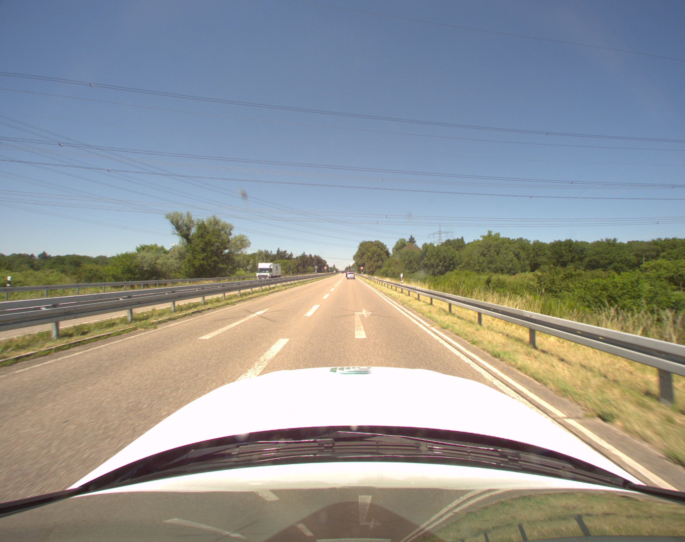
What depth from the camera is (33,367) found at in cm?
430

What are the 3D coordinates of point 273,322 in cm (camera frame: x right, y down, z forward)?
(-231, 162, 796)

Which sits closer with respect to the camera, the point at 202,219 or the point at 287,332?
the point at 287,332

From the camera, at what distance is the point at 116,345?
218 inches

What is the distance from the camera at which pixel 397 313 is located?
931cm

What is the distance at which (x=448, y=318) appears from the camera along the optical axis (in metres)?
7.77

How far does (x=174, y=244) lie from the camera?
2248 inches

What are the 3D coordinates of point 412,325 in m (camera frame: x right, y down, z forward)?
(1.84, 1.55, 7.18)

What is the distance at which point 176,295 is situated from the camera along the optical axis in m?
9.68

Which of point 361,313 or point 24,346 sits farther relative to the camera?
point 361,313

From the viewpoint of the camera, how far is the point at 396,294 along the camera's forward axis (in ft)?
52.5

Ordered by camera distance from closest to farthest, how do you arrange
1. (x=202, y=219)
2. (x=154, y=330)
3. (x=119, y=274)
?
1. (x=154, y=330)
2. (x=119, y=274)
3. (x=202, y=219)

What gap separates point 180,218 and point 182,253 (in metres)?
7.78

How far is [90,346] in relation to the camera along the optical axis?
5.64 meters

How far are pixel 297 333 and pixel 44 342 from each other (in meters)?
5.41

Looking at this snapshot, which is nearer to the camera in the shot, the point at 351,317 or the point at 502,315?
the point at 502,315

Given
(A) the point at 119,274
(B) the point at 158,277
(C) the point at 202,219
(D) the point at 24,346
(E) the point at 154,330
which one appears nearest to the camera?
(D) the point at 24,346

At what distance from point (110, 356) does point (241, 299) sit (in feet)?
30.8

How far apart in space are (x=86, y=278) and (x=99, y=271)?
8.01 feet

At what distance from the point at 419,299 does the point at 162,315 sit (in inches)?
429

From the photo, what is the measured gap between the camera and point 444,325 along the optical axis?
6.87m

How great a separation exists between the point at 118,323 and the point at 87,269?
175ft

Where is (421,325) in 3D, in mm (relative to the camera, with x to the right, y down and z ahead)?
(2078, 1559, 7210)
